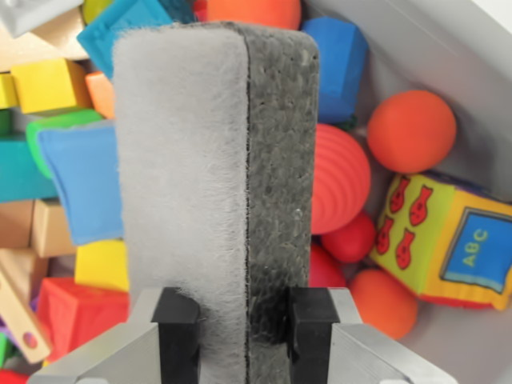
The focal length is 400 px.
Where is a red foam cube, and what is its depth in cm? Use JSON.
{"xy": [75, 314], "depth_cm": 29.2}
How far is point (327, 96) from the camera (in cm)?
25.7
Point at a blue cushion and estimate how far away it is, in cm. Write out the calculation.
Position in the image: (81, 156)
Edge pixels: (75, 128), (90, 242)
Apparent span = √((90 - 75)² + (242 - 128)²) = 115 px
Real span ≈ 7.8 cm
Depth = focal length × real span / apparent span = 400 × 7.8 / 115 = 27.1 cm
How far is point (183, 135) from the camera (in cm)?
12.1
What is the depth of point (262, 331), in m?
0.137
